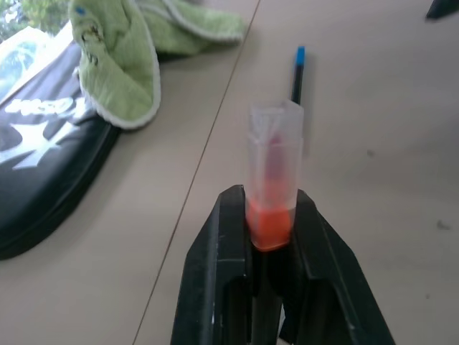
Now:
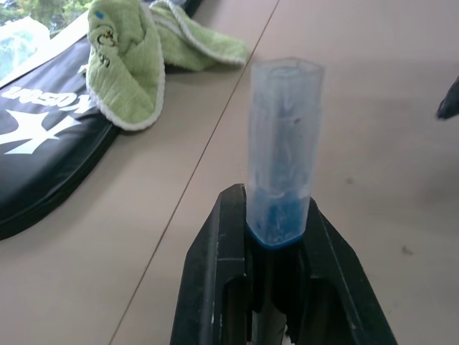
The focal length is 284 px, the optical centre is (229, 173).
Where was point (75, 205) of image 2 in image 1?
[85, 212]
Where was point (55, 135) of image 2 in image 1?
[56, 143]
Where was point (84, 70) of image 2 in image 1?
[77, 72]
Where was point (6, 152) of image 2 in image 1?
[13, 167]
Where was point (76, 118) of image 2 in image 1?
[74, 123]
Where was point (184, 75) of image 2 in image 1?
[180, 62]
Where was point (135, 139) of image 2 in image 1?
[137, 137]
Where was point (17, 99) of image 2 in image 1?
[19, 112]
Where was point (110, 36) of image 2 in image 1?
[95, 31]
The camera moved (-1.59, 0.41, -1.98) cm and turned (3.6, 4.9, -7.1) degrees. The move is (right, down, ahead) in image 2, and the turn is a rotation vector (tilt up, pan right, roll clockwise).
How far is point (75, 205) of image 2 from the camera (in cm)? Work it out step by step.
Match in image 1: (85, 212)
Lens distortion: small
With the camera's turn undone = (85, 212) rotated by (-3.6, -4.9, 7.1) degrees = (46, 212)
Disparity in x = 46 - 75 = -29 px
Pixels from centre = 46 - 229 = -183 px
Depth = (focal length * move right - pixels from centre * move ahead) / disparity = (284 * (-1.59) - (-183) * (-1.98)) / (-29) = (-451.56 - 362.34) / (-29) = -813.9 / (-29) = 28.1 cm
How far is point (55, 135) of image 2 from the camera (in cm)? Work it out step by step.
Match in image 1: (56, 143)
Lens distortion: small
With the camera's turn undone = (56, 143) rotated by (-3.6, -4.9, 7.1) degrees = (27, 136)
Disparity in x = 27 - 55 = -28 px
Pixels from centre = 27 - 229 = -202 px
Depth = (focal length * move right - pixels from centre * move ahead) / disparity = (284 * (-1.59) - (-202) * (-1.98)) / (-28) = (-451.56 - 399.96) / (-28) = -851.52 / (-28) = 30.4 cm
